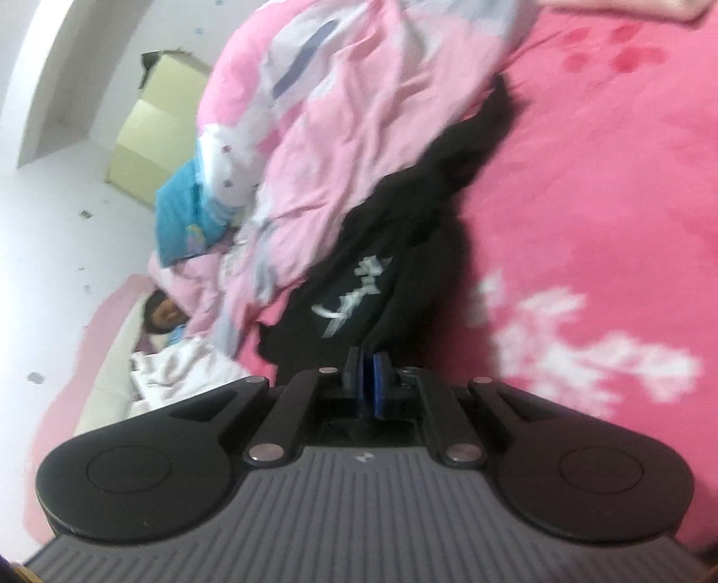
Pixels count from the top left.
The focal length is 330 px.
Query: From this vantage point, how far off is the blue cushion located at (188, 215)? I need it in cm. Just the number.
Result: 89.7
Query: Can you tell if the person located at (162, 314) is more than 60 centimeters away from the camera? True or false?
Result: true
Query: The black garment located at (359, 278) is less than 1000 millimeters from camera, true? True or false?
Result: true
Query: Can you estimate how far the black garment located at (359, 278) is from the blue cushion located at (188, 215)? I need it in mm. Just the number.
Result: 708
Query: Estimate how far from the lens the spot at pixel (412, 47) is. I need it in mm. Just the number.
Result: 451
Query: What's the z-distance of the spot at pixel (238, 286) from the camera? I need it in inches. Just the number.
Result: 32.2
